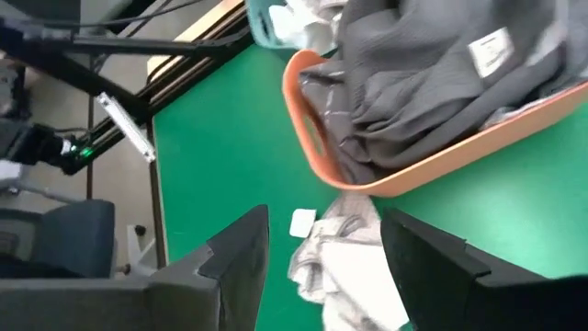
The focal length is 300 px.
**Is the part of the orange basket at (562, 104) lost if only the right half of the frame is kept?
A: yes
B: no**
B

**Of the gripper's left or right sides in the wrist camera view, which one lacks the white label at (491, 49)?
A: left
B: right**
A

